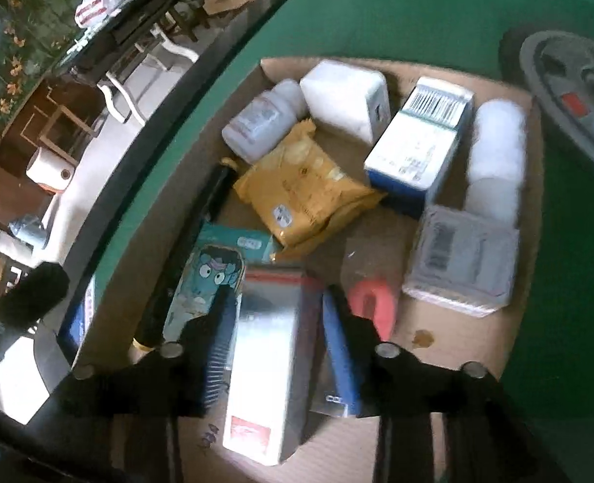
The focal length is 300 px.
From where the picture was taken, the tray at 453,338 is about 12.2 cm away.
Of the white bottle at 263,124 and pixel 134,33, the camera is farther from pixel 134,33.
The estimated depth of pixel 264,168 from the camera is 17.0 cm.
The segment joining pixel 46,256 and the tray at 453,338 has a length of 230.9 cm.
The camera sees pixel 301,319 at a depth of 12.1 cm.
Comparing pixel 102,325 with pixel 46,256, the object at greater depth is pixel 46,256.
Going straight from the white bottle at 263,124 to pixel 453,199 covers 12.3 cm.
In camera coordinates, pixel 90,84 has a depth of 98.9 cm.
